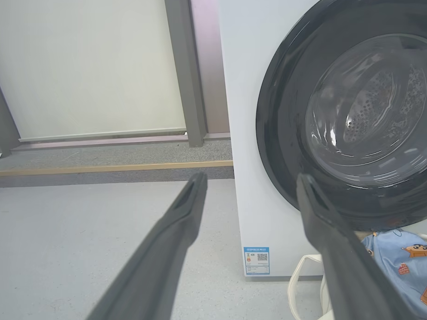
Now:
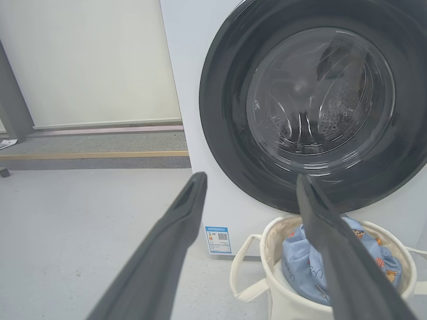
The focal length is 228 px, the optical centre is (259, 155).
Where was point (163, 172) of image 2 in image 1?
[170, 185]
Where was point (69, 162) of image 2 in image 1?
[63, 177]
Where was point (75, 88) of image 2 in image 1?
[67, 97]
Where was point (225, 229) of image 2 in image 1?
[266, 249]
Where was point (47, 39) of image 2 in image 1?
[37, 43]
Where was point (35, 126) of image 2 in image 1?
[22, 138]
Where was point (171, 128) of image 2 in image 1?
[174, 138]
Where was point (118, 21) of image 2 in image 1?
[118, 24]
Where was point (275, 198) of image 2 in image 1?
hidden
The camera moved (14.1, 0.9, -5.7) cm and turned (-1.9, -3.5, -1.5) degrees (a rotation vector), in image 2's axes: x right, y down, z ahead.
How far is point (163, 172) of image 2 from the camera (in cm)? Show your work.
In image 1: (170, 185)
Lens distortion: small
Without the rotation = (170, 185) rotated by (1.9, 3.5, 1.5) degrees = (185, 175)
Parallax in x = 185 − 163 = 22 px
Pixels from centre = 185 − 259 = -74 px
Depth = (focal length × move right − pixels from centre × move ahead) / parallax = (228 × 14.1 − (-74) × (-5.7)) / 22 = (3214.8 − 421.8) / 22 = 2793 / 22 = 127.0 cm
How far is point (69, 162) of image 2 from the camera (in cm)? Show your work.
In image 1: (63, 177)
Lens distortion: too large to triangulate
Depth by eye ≈ 131.1 cm
